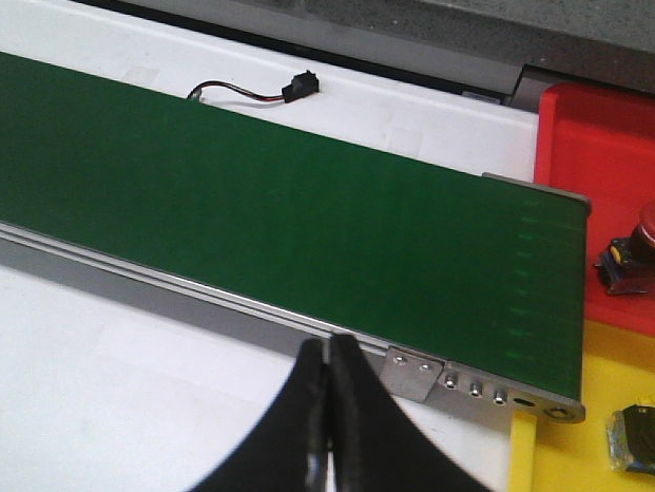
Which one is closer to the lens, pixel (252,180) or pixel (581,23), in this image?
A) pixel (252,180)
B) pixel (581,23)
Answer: A)
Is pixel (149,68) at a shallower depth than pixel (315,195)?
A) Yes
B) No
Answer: B)
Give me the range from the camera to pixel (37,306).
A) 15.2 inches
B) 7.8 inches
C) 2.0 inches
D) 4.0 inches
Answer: A)
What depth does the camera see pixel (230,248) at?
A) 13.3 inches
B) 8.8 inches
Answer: A)
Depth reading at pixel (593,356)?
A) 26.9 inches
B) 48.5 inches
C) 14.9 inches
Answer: C)
